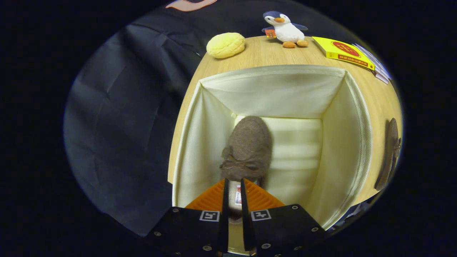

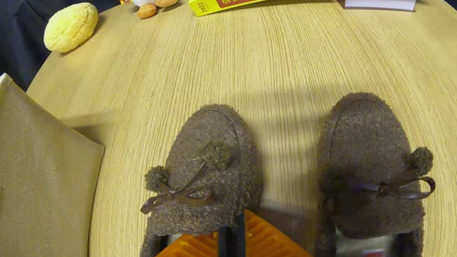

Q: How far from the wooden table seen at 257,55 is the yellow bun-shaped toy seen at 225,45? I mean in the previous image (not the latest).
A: about 12.6 centimetres
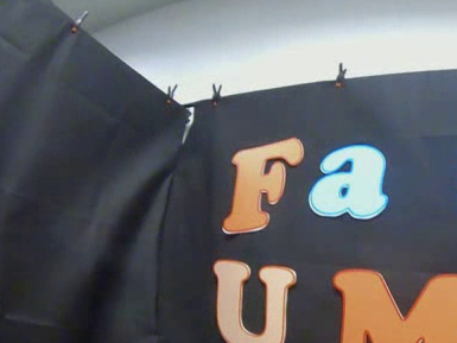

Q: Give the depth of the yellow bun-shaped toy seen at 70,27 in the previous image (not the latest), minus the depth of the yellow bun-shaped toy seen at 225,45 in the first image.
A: 10.3 centimetres
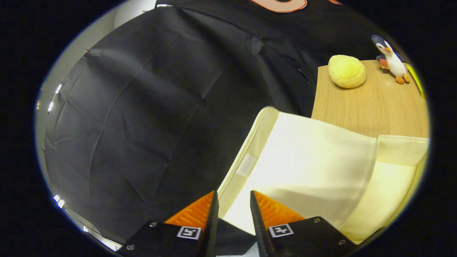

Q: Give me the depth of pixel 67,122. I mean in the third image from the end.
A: about 33.6 centimetres
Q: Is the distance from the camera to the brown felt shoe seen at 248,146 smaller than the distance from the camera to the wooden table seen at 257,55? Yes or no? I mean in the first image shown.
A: yes
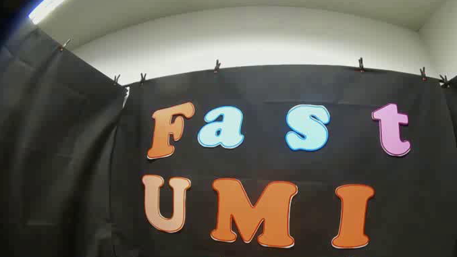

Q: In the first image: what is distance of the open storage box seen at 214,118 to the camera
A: about 19.2 centimetres
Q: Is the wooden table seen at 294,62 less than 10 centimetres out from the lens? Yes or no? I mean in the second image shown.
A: no
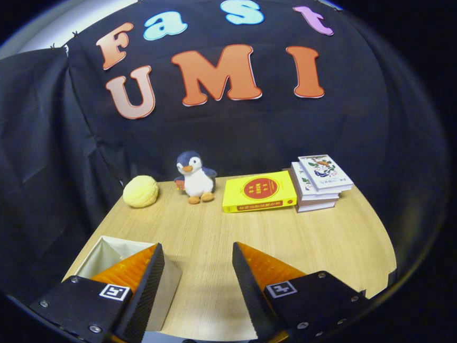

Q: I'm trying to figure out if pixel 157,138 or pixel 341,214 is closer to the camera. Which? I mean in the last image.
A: pixel 341,214
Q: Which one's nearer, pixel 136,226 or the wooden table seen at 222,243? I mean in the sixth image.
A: the wooden table seen at 222,243
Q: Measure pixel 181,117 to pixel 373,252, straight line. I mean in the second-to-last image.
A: about 116.4 centimetres
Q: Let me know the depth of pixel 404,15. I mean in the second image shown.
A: about 25.0 centimetres
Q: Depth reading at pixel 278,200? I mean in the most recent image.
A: about 55.6 centimetres
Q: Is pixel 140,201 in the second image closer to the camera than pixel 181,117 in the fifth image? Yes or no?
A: yes
